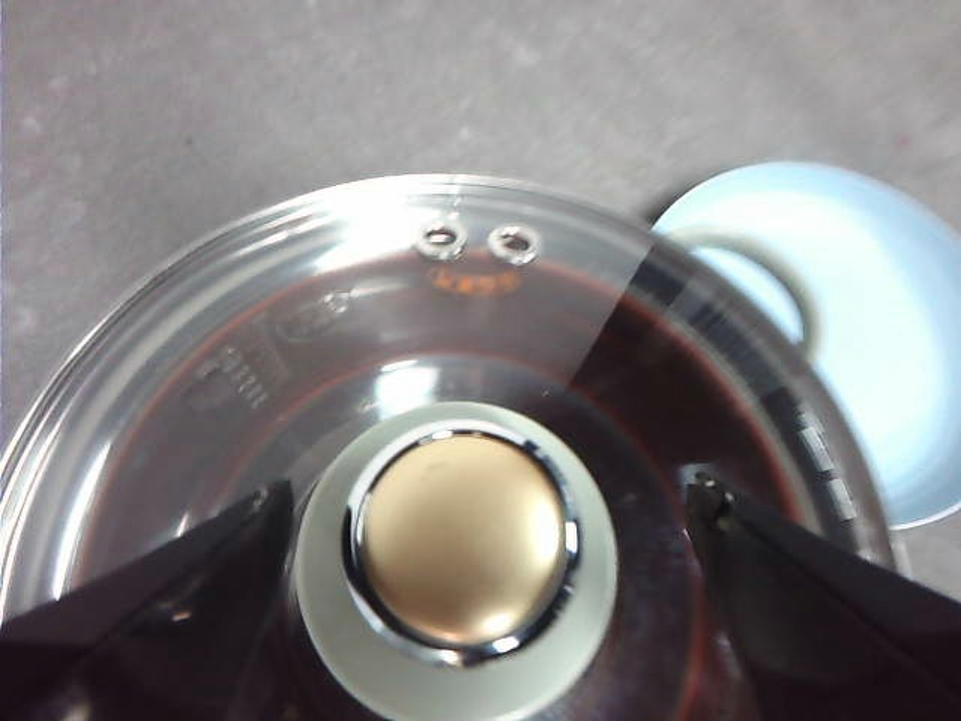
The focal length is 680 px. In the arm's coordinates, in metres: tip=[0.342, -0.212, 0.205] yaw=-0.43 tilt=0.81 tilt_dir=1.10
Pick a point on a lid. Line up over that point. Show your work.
Lid: pixel (425, 349)
Going straight down, the gripper lands at: (490, 502)
Offset right in the picture: about -0.021 m
Offset up in the picture: about 0.079 m
Picture right, in the arm's axes = (cos(yaw), sin(yaw)) = (cos(-0.43), sin(-0.43)) = (0.909, -0.417)
Picture up, in the arm's axes = (-sin(yaw), cos(yaw)) = (0.417, 0.909)
Move = offset right * picture right + offset up * picture up = -0.021 * (0.909, -0.417) + 0.079 * (0.417, 0.909) = (0.014, 0.081) m
Goal = tip + move = (0.342, -0.212) + (0.014, 0.081) = (0.356, -0.131) m
Distance to move = sqrt(0.014^2 + 0.081^2) = 0.082 m
Lined up before moving (within 0.02 m)? 0.082 >= 0.02, so no
